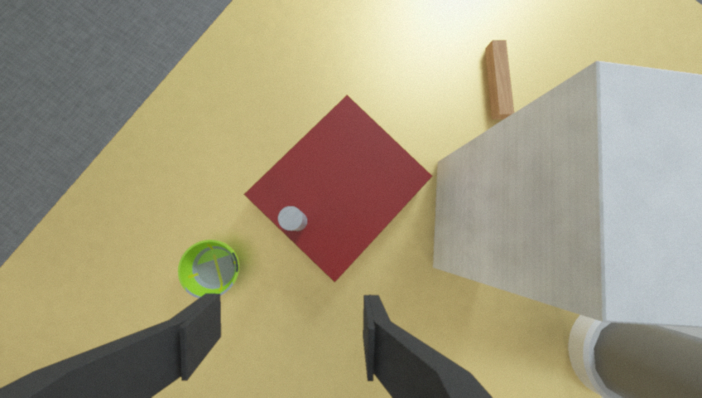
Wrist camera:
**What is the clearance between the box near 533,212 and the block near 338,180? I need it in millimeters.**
14

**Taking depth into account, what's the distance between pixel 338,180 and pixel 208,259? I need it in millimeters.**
142

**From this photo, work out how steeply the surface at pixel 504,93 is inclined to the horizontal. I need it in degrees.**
0

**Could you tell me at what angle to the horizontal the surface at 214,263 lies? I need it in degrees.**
0

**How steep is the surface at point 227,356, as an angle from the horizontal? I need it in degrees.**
0

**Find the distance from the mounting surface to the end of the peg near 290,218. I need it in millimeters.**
56

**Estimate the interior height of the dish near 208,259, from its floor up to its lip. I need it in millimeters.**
17

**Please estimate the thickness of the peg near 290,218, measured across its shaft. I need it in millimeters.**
17

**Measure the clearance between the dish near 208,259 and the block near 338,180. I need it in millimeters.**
42

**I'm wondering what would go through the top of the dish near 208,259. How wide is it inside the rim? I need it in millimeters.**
47

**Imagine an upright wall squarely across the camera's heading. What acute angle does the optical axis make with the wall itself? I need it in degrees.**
8

